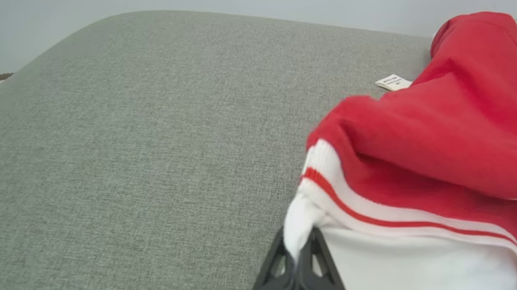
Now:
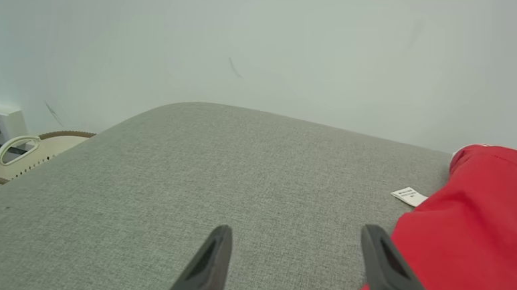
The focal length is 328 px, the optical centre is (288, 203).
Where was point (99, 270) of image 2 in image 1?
[53, 208]
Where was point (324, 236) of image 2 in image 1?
[297, 136]
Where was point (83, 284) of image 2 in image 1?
[37, 225]
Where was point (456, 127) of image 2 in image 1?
[430, 9]
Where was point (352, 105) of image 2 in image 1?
out of view
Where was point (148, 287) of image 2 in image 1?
[109, 217]
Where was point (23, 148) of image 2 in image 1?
out of view
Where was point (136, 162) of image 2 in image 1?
[73, 86]
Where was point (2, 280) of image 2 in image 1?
out of view
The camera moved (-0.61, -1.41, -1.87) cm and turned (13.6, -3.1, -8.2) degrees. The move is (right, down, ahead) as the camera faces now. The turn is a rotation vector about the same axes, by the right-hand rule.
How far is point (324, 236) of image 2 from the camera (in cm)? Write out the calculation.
Match in image 1: (297, 136)
Lens distortion: small
With the camera's turn undone = (297, 136) rotated by (-13.6, 3.1, 8.2) degrees = (318, 218)
Parallax in y = 218 - 236 = -18 px
Pixels from centre = 218 - 203 = 15 px
Depth = (focal length * move down - pixels from centre * move ahead) / parallax = (328 * (-1.41) - 15 * (-1.87)) / (-18) = (-462.48 - (-28.05)) / (-18) = -434.43 / (-18) = 24.1 cm
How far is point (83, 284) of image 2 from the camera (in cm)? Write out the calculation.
Match in image 1: (37, 225)
Lens distortion: too large to triangulate
Depth ≈ 19.2 cm
